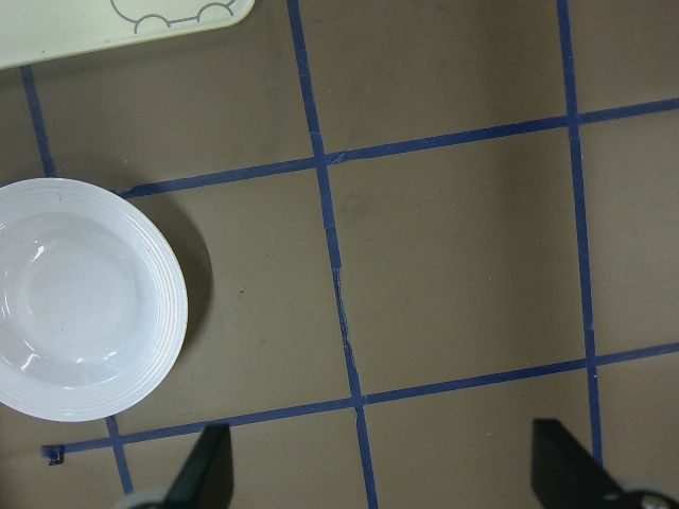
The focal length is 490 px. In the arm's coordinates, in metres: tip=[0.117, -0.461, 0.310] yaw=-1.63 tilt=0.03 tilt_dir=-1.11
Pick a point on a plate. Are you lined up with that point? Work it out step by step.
Plate: pixel (92, 291)
Going straight down, the gripper lands at: (345, 282)
Gap right in the image ≈ -0.240 m
Gap up in the image ≈ 0.000 m
Image right, in the arm's axes = (cos(yaw), sin(yaw)) = (cos(-1.63), sin(-1.63)) = (-0.059, -0.998)
Image up, in the arm's axes = (-sin(yaw), cos(yaw)) = (0.998, -0.059)
Move = gap right · image right + gap up · image up = -0.240 · (-0.059, -0.998) + 0.000 · (0.998, -0.059) = (0.014, 0.240) m
Target = tip + move = (0.117, -0.461) + (0.014, 0.240) = (0.131, -0.221) m
Distance to move = √(0.014² + 0.240²) = 0.240 m
Lined up (within 0.02 m)? 0.240 ≥ 0.02, so no
